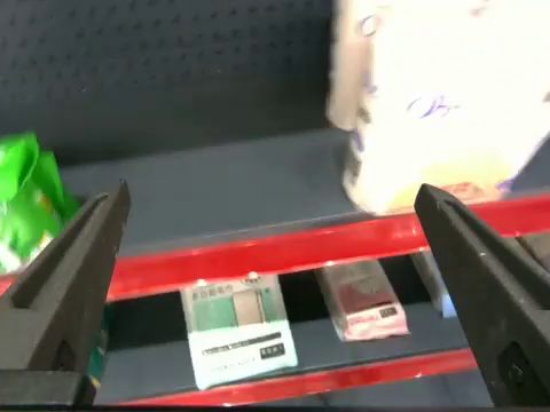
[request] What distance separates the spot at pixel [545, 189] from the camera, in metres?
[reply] 0.348 metres
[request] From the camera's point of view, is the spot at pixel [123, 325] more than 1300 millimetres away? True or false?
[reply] False
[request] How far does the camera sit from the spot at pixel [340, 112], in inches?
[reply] 16.6 inches
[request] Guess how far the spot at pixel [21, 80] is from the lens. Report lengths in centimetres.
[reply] 46.7 centimetres
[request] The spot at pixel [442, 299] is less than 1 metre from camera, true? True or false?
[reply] True
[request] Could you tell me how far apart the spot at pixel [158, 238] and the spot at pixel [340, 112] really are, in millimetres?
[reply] 238 millimetres
